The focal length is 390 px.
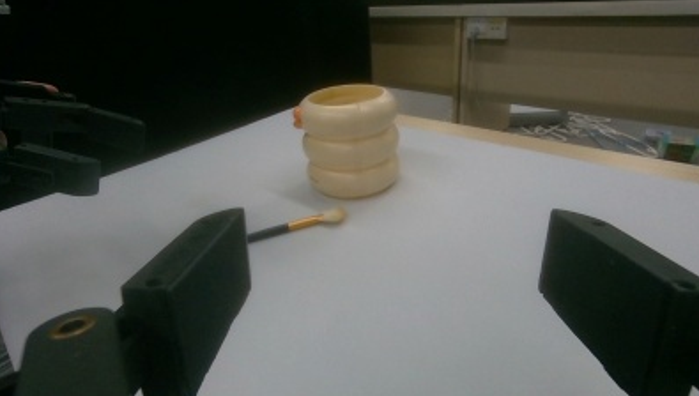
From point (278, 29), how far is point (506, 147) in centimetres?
108.2

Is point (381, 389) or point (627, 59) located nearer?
point (381, 389)

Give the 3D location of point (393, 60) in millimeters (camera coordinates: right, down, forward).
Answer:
(229, -706, 1978)

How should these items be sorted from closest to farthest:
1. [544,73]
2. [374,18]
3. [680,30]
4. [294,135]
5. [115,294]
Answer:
[115,294] → [294,135] → [680,30] → [544,73] → [374,18]

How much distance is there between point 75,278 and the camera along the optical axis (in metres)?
0.336

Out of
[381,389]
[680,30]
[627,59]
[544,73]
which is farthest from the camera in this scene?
[544,73]

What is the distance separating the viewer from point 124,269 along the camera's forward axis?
0.339 meters

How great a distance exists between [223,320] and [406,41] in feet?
6.476

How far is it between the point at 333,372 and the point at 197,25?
1.180 meters

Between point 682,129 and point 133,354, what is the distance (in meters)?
2.455

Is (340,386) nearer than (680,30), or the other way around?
(340,386)

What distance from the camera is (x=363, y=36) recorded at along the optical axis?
1.583 metres

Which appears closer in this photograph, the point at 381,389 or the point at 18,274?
the point at 381,389

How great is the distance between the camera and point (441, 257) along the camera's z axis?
0.314 metres

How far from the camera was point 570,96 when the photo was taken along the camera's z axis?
4.947 ft

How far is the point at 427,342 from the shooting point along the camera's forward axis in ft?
0.800

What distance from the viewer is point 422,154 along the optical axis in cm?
49.1

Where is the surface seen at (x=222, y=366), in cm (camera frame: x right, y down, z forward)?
(-8.0, 10.7, 24.3)

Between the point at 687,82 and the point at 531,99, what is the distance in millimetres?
508

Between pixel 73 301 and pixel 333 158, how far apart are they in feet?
0.821

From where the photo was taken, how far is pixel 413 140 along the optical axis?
53.7cm

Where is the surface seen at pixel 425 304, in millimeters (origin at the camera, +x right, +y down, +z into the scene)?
(54, 76, 271)

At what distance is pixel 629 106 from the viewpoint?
1397 millimetres
